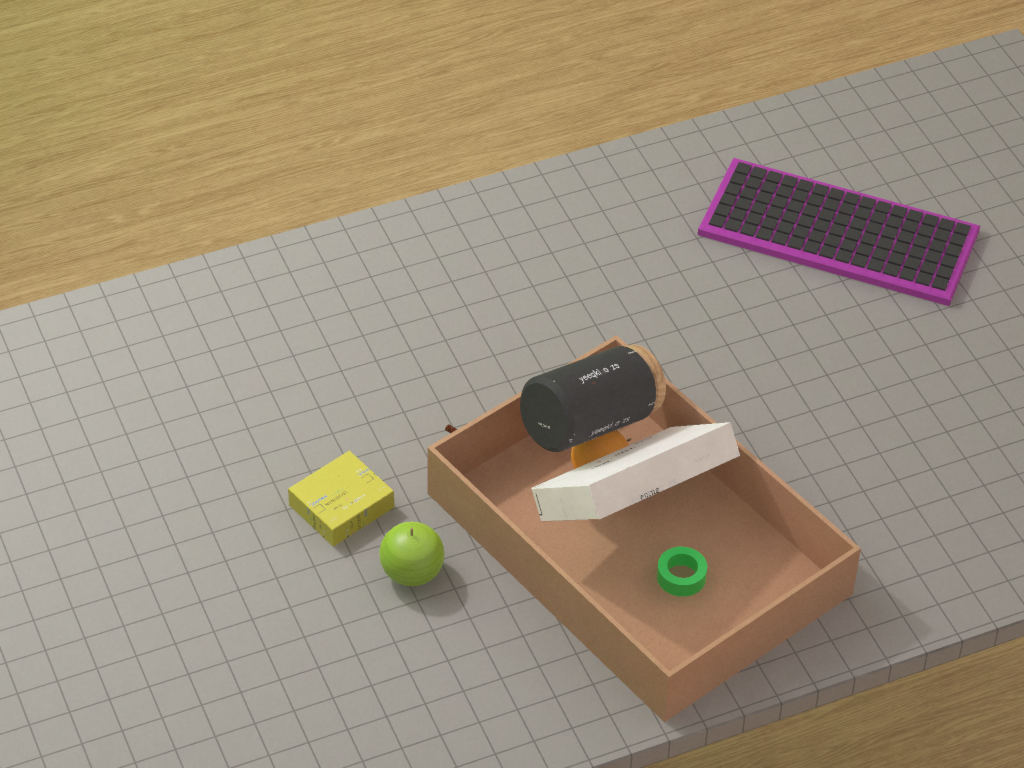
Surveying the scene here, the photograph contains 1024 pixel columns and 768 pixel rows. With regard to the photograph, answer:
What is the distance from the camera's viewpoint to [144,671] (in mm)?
2896

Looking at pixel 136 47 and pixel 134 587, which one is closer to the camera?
pixel 134 587

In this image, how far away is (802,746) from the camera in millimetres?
3660

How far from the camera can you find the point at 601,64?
4536mm

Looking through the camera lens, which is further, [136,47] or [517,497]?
[136,47]

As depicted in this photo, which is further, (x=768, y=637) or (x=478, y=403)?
(x=478, y=403)

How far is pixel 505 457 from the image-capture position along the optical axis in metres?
3.094

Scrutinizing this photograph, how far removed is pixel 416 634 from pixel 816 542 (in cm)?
42.4

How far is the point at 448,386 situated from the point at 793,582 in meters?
0.452

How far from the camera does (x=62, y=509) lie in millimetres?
3037

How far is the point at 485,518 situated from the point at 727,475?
27.3 cm

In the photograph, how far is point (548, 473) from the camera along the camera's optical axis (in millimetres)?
3080

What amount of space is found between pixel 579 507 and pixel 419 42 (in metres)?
1.803

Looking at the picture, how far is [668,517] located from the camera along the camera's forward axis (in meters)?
3.042

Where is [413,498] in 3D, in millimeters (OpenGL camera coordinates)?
(-104, -121, -3057)

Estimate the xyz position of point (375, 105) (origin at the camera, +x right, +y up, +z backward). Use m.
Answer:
(-0.211, 0.431, -4.461)

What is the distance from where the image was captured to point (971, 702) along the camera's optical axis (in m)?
3.712
